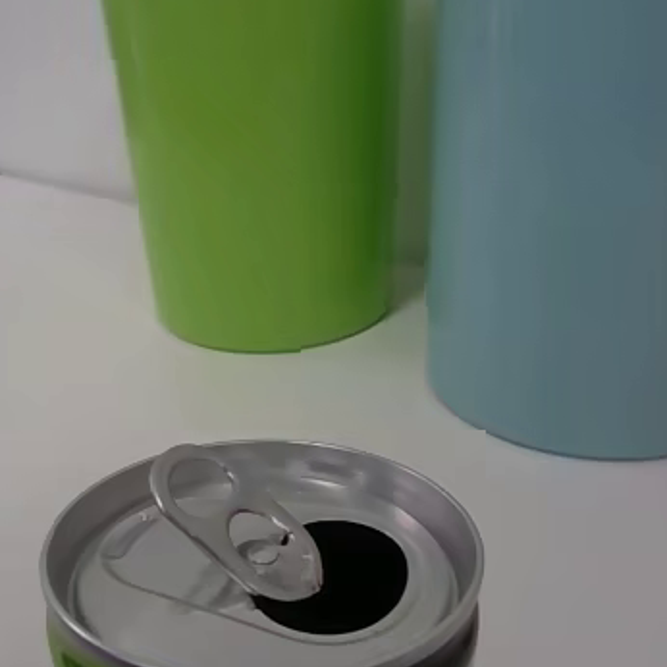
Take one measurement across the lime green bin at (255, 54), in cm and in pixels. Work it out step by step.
True size ~ 14.2 cm
Edges: (125, 118), (396, 102)
Apparent size = sqrt((396 - 125)**2 + (118 - 102)**2) = 271 px
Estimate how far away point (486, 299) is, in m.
0.32
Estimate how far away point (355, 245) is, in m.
0.42
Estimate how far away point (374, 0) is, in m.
0.35
